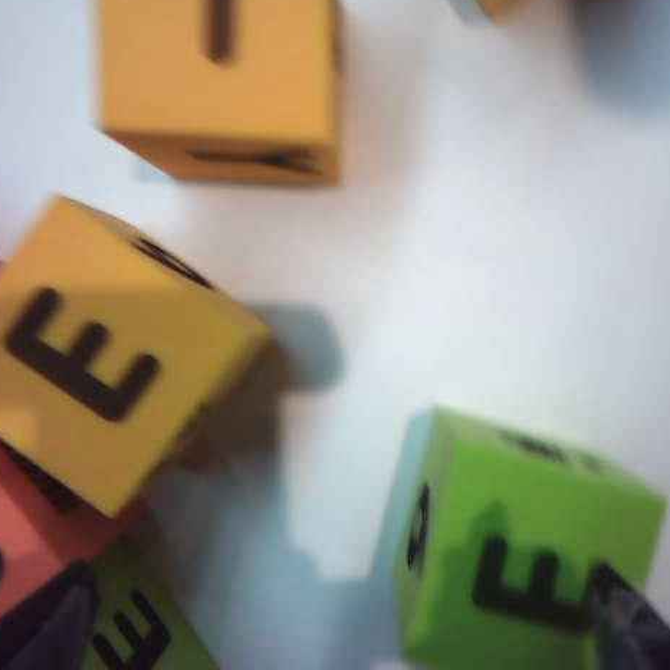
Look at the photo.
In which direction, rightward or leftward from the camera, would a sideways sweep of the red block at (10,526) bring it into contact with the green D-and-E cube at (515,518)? rightward
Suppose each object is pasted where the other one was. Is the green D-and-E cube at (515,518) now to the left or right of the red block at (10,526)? left
